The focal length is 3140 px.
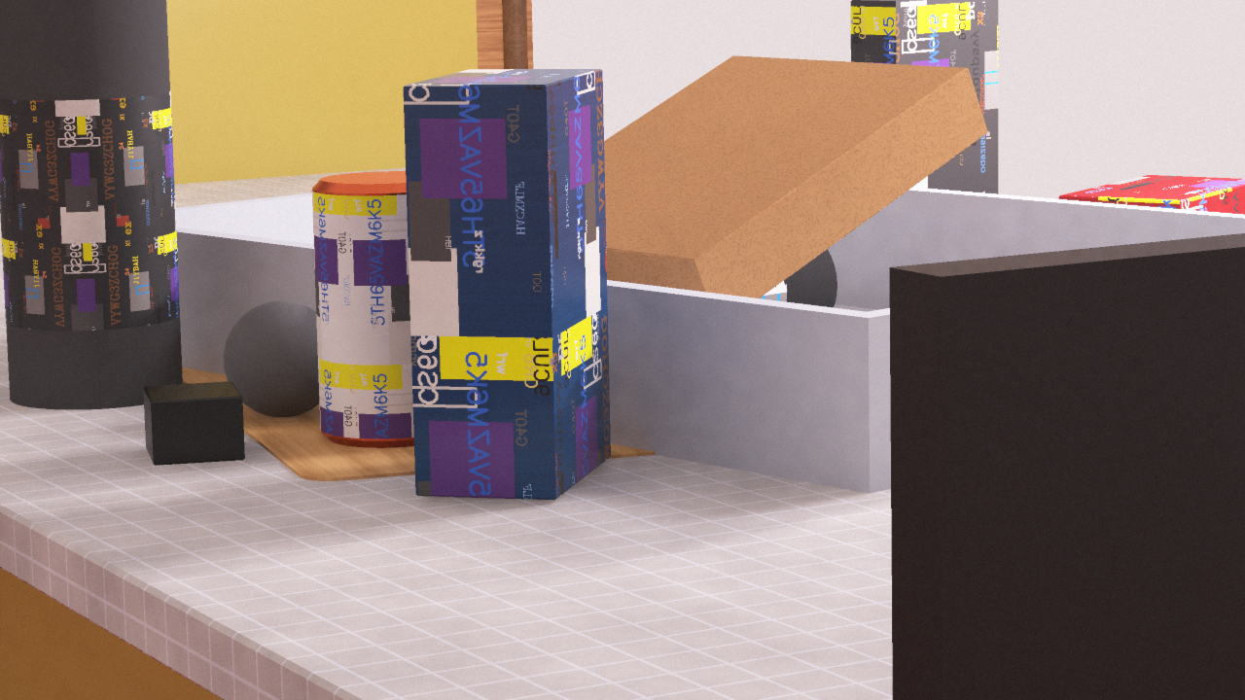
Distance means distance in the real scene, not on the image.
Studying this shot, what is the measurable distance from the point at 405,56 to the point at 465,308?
4.864 ft

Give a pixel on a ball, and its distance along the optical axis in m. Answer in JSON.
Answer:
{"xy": [274, 359], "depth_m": 1.499}

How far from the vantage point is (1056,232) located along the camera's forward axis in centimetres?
173.4

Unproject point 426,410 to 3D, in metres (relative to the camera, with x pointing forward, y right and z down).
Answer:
(1.325, -0.083, 0.026)

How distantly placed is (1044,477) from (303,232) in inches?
46.44

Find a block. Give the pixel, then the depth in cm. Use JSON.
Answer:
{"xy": [194, 423], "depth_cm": 142.2}

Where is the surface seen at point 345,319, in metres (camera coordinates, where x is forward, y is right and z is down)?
(1.436, -0.127, -0.014)

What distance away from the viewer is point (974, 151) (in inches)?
74.00

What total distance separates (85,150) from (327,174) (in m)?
1.19

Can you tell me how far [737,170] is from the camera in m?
1.55

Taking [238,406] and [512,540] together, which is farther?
[238,406]

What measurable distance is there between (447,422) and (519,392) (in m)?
0.04

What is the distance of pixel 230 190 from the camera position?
8.612 ft

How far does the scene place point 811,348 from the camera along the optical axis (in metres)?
1.34

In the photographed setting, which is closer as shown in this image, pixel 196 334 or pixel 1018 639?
pixel 1018 639

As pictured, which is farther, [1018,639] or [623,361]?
[623,361]

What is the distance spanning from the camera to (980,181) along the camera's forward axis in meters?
1.89

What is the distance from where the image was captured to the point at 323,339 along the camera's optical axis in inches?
57.06

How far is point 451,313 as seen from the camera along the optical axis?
131.6 cm
